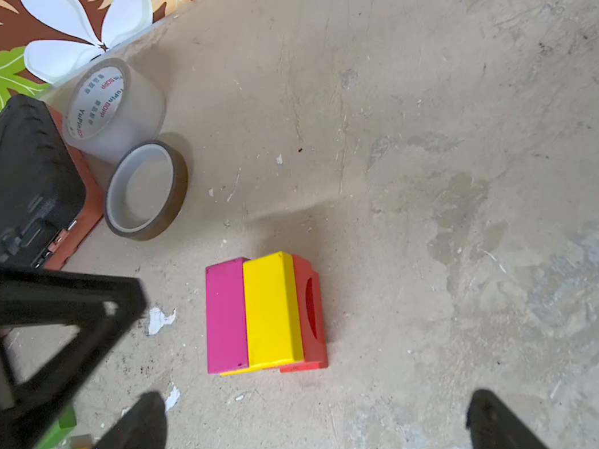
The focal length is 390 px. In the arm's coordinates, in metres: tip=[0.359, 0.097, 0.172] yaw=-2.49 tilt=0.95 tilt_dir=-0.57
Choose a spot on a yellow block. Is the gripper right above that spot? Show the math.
Yellow block: pixel (275, 345)
Spot straight below the gripper: (427, 386)
Error right in the picture ≈ -0.070 m
Error up in the picture ≈ 0.021 m
Picture right, in the arm's axes = (cos(yaw), sin(yaw)) = (cos(-2.49), sin(-2.49)) = (-0.795, -0.606)
Picture up, in the arm's axes = (-sin(yaw), cos(yaw)) = (0.606, -0.795)
Move = error right · picture right + error up · picture up = -0.070 · (-0.795, -0.606) + 0.021 · (0.606, -0.795) = (0.068, 0.026) m
Target = tip + move = (0.359, 0.097) + (0.068, 0.026) = (0.427, 0.123) m
Length of the move = √(0.068² + 0.026²) = 0.073 m
Lined up (within 0.02 m)? 0.073 ≥ 0.02, so no
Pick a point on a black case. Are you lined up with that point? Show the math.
Black case: pixel (19, 200)
Spot straight below the gripper: (427, 386)
Error right in the picture ≈ -0.350 m
Error up in the picture ≈ 0.150 m
Picture right, in the arm's axes = (cos(yaw), sin(yaw)) = (cos(-2.49), sin(-2.49)) = (-0.795, -0.606)
Picture up, in the arm's axes = (-sin(yaw), cos(yaw)) = (0.606, -0.795)
Move = error right · picture right + error up · picture up = -0.350 · (-0.795, -0.606) + 0.150 · (0.606, -0.795) = (0.369, 0.093) m
Target = tip + move = (0.359, 0.097) + (0.369, 0.093) = (0.728, 0.190) m
Length of the move = √(0.369² + 0.093²) = 0.381 m
Lined up (within 0.02 m)? 0.381 ≥ 0.02, so no
